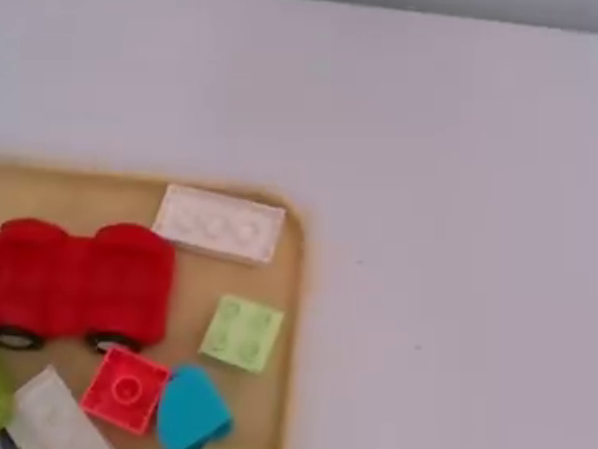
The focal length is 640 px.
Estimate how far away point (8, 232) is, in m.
0.309
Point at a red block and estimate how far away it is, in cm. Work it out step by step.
Location: (122, 397)
Endpoints: (111, 422), (141, 357)
Span in the image = √((141 − 111)² + (422 − 357)²) = 72 px
Actual span ≈ 3.2 cm
Depth = focal length × actual span ÷ span in the image = 640 × 3.2 ÷ 72 = 28.4 cm
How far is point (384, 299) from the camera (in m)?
0.333
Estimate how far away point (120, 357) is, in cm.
29.2
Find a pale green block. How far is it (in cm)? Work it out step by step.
Location: (243, 326)
Endpoints: (230, 364), (254, 302)
Span in the image = √((254 − 230)² + (364 − 302)²) = 66 px
Actual span ≈ 3.2 cm
Depth = focal length × actual span ÷ span in the image = 640 × 3.2 ÷ 66 = 31.0 cm
